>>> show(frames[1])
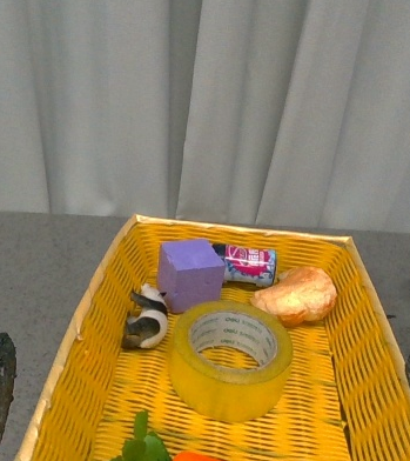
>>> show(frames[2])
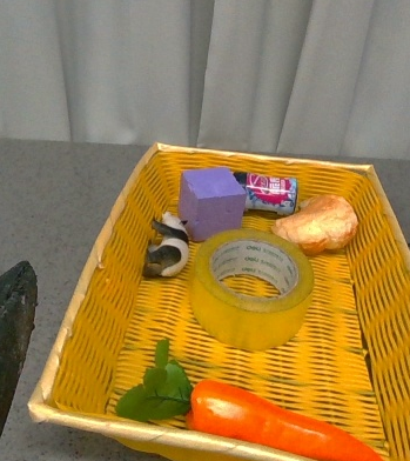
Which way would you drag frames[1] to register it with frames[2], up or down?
Up.
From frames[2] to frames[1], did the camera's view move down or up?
Up.
